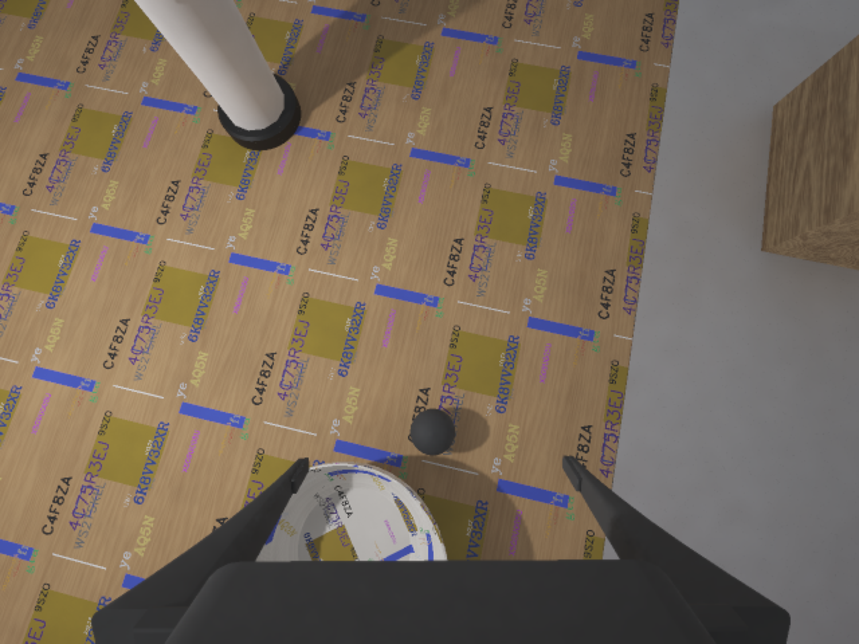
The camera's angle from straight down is 10°.
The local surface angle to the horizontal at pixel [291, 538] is 42°.
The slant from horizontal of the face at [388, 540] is 0°.
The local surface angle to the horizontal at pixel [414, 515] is 48°.
